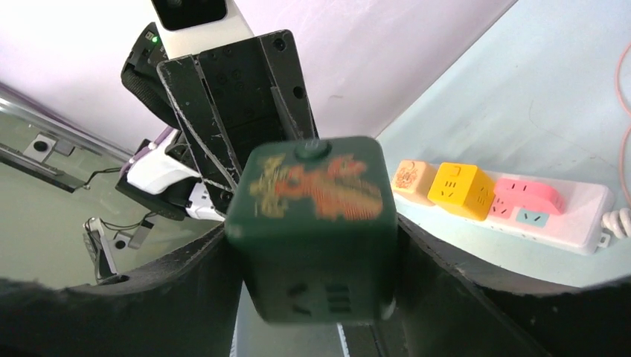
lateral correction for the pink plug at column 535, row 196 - right
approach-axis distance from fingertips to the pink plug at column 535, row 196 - 5 in
